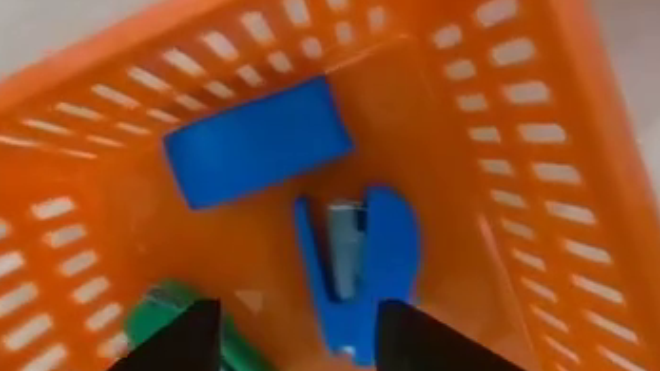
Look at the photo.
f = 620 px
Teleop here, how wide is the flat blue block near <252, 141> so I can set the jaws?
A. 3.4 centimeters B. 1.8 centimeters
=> B.
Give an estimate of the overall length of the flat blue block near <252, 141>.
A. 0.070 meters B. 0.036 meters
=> B.
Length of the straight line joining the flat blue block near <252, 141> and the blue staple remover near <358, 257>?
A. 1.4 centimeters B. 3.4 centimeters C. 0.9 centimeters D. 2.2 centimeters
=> B.
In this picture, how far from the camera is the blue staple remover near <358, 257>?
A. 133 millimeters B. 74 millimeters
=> A.
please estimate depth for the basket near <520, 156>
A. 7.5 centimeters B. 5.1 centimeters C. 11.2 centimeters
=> C.
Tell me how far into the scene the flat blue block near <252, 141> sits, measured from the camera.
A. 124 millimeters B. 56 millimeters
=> A.
